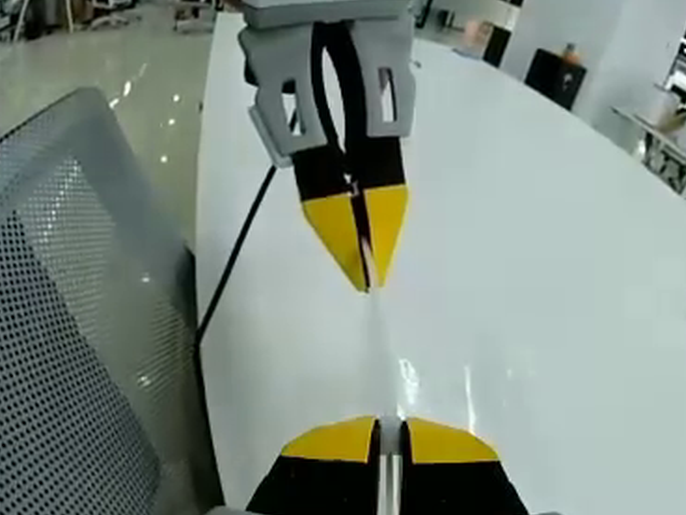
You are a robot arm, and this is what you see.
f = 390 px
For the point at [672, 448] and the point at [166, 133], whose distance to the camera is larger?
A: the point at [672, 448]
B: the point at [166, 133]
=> B
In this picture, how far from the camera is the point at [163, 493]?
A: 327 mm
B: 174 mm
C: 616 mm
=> B
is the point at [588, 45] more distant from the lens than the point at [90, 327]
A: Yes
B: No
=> A
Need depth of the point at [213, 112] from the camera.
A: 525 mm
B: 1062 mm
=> A
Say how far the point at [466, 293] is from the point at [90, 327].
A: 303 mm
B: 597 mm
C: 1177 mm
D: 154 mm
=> A
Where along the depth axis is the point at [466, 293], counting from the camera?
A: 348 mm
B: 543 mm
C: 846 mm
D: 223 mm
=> A
